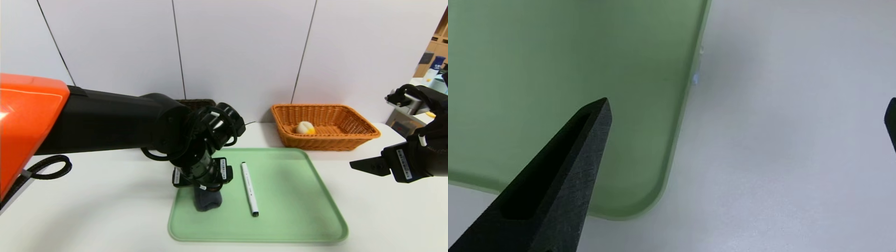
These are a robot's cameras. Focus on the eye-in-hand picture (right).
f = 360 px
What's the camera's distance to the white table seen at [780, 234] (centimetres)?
27cm
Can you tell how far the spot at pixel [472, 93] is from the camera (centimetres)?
28cm
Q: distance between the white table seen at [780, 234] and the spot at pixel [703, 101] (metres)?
0.12m
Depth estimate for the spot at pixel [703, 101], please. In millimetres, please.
279mm
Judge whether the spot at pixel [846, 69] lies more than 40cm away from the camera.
Nope
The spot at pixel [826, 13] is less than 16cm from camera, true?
Nope
